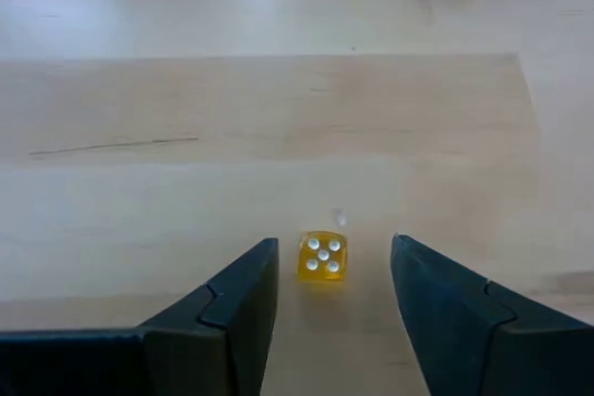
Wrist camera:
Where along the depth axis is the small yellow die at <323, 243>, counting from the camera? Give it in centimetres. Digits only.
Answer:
11.1
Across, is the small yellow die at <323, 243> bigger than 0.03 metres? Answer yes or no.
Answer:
No.
